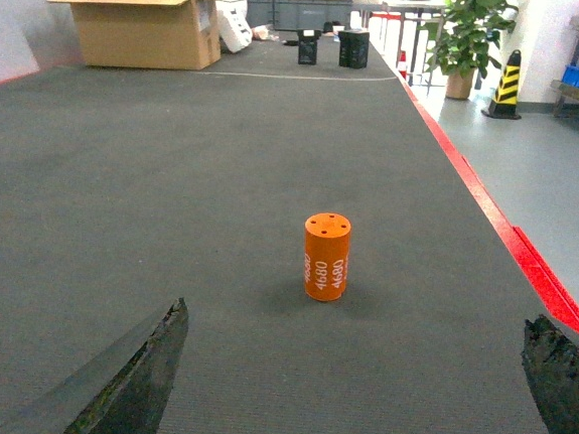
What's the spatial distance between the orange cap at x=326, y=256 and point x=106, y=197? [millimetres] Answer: 384 millimetres
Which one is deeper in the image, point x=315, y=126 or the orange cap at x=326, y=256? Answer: point x=315, y=126
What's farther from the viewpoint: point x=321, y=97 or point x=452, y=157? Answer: point x=321, y=97
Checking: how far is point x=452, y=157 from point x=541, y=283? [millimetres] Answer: 376 millimetres
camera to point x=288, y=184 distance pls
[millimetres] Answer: 645 millimetres
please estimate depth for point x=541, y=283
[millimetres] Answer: 430 millimetres
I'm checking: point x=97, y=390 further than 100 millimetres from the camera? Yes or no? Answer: no
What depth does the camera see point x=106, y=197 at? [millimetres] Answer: 601 millimetres
